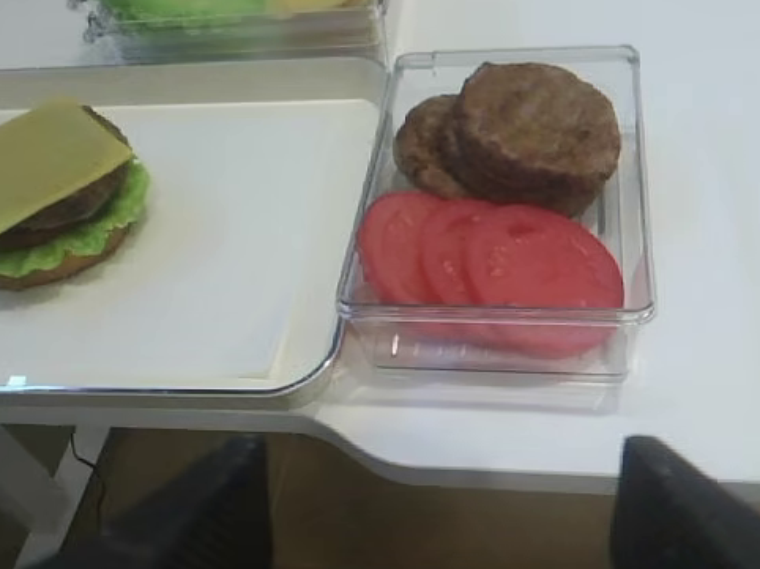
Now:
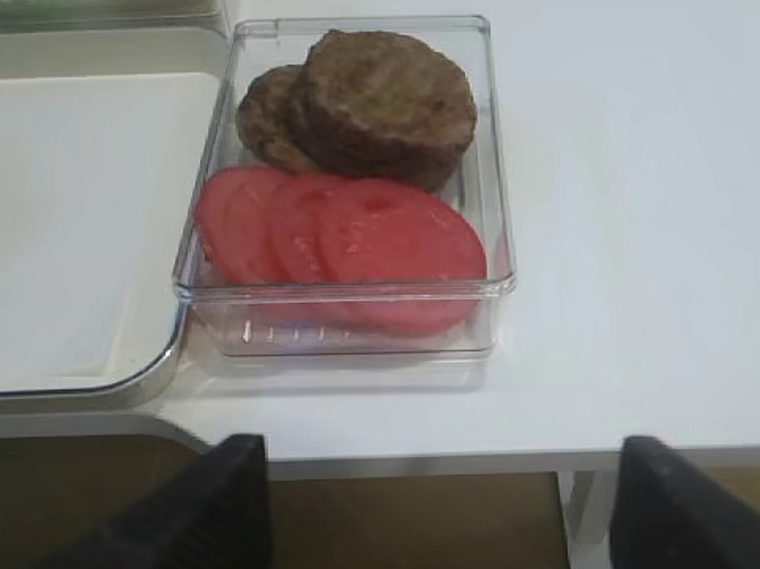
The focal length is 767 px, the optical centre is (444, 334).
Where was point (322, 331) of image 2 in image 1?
[464, 349]
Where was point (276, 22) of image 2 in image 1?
[433, 54]
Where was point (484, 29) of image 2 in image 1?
[633, 59]
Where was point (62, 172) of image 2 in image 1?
[237, 191]
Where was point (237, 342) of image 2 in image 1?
[386, 355]
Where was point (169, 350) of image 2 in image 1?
[328, 360]
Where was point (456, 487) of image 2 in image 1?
[573, 501]
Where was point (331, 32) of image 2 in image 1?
[485, 64]
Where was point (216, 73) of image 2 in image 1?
[376, 101]
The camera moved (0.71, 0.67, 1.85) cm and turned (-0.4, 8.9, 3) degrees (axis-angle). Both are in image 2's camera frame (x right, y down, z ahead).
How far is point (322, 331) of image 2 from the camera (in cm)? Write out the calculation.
Same point in image 1: (464, 349)
Lens distortion: small
Without the rotation = (464, 349) rotated by (0.4, -8.9, -3) degrees = (345, 346)
Shift in x = 345 - 322 = 23 px
Pixels from centre = 345 - 444 = -99 px
Depth = (focal length * move right - pixels from centre * move ahead) / shift = (767 * 0.71 - (-99) * 1.85) / 23 = (544.57 - (-183.15)) / 23 = 727.72 / 23 = 31.6 cm
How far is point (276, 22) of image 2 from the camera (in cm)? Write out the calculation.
Same point in image 1: (433, 54)
Lens distortion: small
Without the rotation = (433, 54) rotated by (0.4, -8.9, -3) degrees = (297, 48)
Shift in y = 48 - 22 = 26 px
Pixels from centre = 48 - 334 = -286 px
Depth = (focal length * move down - pixels from centre * move ahead) / shift = (767 * 0.67 - (-286) * 1.85) / 26 = (513.89 - (-529.1)) / 26 = 1042.99 / 26 = 40.1 cm
